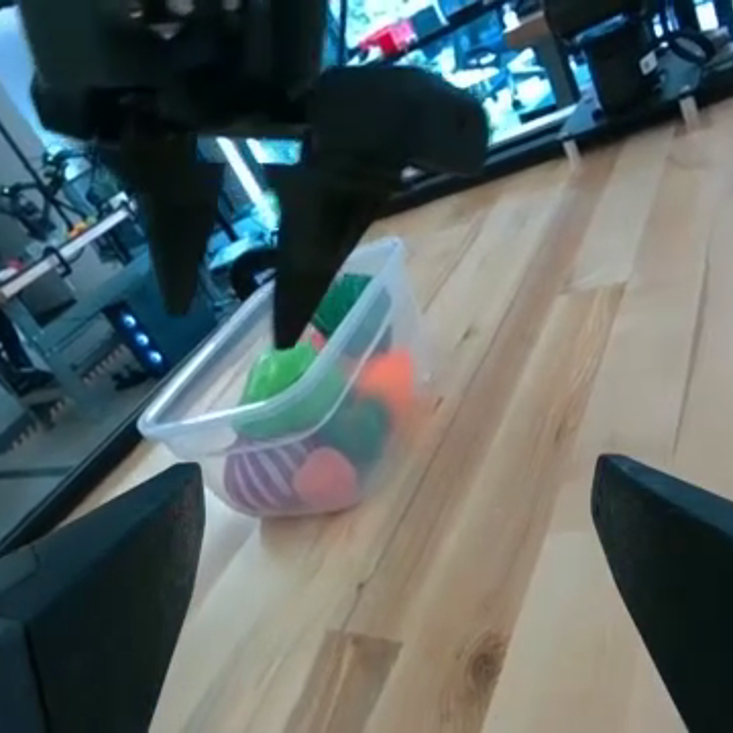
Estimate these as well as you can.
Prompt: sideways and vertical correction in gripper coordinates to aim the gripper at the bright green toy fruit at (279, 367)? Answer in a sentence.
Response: The alignment correction needed for the bright green toy fruit at (279, 367) in the tool frame is 4.0 cm left and 6.3 cm down.

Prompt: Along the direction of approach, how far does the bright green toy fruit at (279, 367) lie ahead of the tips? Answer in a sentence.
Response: Projected onto the approach axis, the distance from the fingertips to the bright green toy fruit at (279, 367) comes to 23.9 cm.

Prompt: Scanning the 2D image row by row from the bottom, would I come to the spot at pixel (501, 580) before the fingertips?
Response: Yes.

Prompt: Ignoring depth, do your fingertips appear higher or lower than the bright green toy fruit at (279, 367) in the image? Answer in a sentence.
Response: In the image, the fingertips appear lower than the bright green toy fruit at (279, 367).

